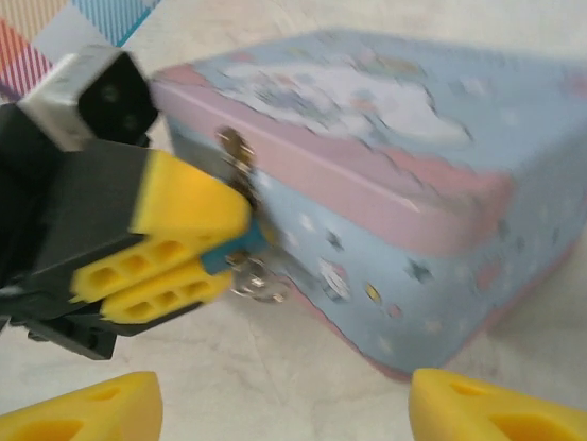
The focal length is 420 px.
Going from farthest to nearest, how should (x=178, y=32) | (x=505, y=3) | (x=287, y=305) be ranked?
(x=178, y=32), (x=505, y=3), (x=287, y=305)

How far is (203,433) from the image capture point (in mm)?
237

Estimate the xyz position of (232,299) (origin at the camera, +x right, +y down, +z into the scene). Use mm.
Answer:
(-41, 53, 277)

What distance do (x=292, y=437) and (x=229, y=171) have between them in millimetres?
141

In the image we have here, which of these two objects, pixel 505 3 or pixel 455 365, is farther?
pixel 505 3

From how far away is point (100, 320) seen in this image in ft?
0.510

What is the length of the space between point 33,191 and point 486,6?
1.038ft

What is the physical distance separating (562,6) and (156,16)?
0.533 meters

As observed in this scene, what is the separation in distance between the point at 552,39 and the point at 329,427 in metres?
0.266

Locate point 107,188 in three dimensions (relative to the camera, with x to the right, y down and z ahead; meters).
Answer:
(-0.064, -0.011, 0.141)

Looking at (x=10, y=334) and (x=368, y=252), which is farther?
(x=10, y=334)

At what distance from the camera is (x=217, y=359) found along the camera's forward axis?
258 millimetres

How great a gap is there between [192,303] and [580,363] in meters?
0.163

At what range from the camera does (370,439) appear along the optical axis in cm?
19.6

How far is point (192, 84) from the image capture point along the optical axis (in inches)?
7.13

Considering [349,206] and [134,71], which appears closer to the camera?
[349,206]

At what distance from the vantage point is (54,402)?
0.241ft

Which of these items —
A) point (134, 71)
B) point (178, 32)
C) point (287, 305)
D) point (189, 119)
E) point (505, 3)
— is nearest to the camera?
point (189, 119)

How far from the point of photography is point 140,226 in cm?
12.8

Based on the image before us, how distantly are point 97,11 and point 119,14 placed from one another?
0.116ft

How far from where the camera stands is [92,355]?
178mm

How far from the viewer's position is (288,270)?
0.172 m

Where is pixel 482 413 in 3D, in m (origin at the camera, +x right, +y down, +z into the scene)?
(0.032, 0.032, 0.070)
